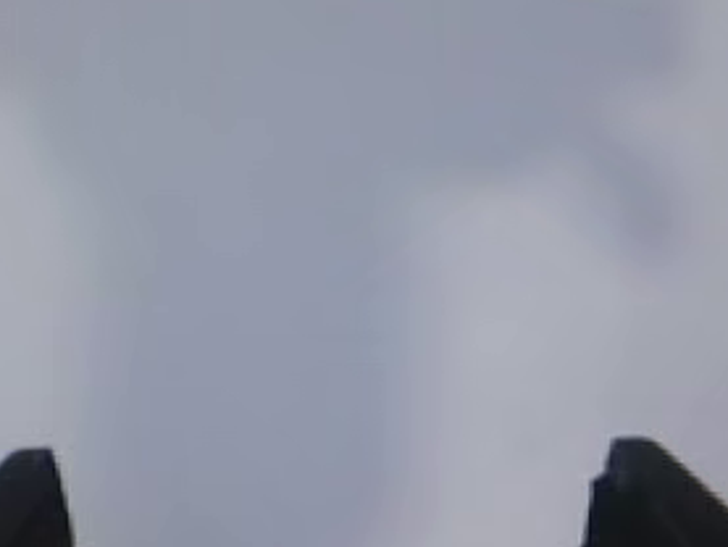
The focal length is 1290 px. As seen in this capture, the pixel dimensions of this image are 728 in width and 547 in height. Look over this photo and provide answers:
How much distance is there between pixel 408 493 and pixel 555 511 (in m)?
0.03

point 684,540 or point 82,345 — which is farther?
point 82,345

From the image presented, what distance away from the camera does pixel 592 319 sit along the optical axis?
277mm

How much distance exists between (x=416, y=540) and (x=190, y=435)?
0.06 metres

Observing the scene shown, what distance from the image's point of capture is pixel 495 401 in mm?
281

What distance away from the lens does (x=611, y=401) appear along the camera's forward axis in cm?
27.9

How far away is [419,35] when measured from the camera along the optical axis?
0.27 metres

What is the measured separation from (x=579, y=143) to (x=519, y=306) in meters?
0.04

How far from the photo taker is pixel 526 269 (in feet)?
0.91

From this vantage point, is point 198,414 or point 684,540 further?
point 198,414

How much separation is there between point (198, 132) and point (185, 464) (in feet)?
0.24

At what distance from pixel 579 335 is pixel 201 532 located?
0.09 metres

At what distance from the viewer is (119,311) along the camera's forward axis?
0.932 feet

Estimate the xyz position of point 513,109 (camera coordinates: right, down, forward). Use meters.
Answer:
(0.032, -0.035, 0.273)

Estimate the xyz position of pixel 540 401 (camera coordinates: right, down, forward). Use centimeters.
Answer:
(3.8, 2.7, 28.0)

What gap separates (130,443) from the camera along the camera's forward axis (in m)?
0.29

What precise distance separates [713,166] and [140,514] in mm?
146

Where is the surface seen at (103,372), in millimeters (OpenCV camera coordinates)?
(-58, 22, 286)

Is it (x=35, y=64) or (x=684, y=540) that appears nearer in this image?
(x=684, y=540)

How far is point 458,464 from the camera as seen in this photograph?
0.28 metres

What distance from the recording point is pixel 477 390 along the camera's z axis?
0.922 feet
